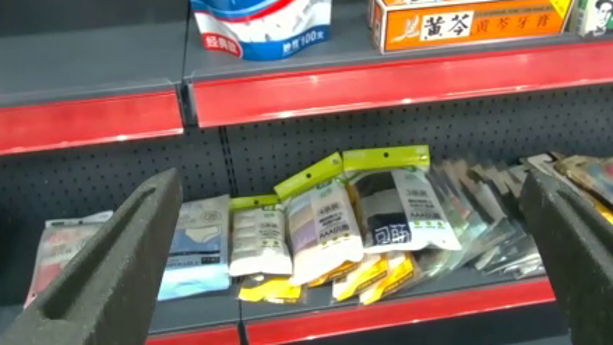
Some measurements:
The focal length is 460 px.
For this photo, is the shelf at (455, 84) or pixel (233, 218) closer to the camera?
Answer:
the shelf at (455, 84)
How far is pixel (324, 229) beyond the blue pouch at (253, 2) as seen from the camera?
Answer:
around 12.4 inches
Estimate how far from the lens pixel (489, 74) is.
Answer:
around 17.7 inches
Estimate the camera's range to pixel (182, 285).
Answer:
around 28.0 inches
